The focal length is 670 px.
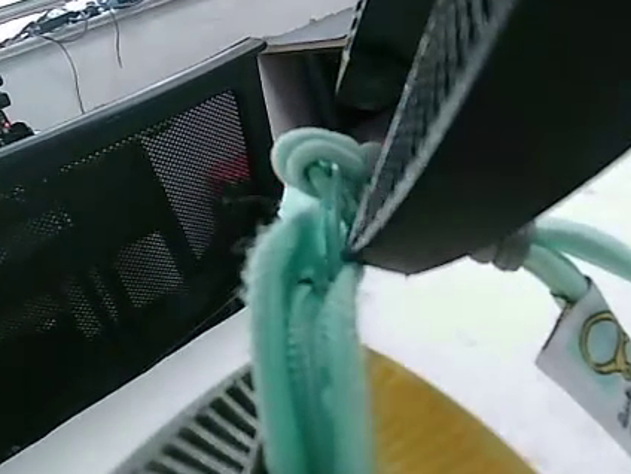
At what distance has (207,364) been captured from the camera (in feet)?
1.679

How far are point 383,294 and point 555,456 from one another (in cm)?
20.6

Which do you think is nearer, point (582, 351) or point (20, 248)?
point (582, 351)

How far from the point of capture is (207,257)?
2.288 ft

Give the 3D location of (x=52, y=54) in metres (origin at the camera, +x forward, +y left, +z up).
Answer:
(1.972, 0.749, 0.522)

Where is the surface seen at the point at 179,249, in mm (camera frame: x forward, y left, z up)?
(675, 134, -12)

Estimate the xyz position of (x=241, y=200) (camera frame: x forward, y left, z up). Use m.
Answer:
(0.703, 0.076, 0.038)

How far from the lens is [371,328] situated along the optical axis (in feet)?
1.532

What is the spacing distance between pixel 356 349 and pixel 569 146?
0.176 ft

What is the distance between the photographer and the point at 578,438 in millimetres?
317

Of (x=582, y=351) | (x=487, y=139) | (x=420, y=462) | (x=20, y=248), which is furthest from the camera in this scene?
(x=20, y=248)

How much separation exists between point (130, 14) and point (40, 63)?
0.296 metres

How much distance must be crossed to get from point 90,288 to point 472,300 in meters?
0.365

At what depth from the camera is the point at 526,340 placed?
0.396m

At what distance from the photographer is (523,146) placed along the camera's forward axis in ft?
0.198

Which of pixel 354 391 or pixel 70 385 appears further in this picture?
pixel 70 385

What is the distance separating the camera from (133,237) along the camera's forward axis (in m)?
0.642

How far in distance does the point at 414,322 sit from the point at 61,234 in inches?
12.84

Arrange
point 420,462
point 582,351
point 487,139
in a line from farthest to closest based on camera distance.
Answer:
1. point 582,351
2. point 420,462
3. point 487,139

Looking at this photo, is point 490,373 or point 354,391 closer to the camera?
point 354,391

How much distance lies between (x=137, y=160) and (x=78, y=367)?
0.207 m

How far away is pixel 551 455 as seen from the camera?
1.035ft

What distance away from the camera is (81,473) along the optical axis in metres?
0.452
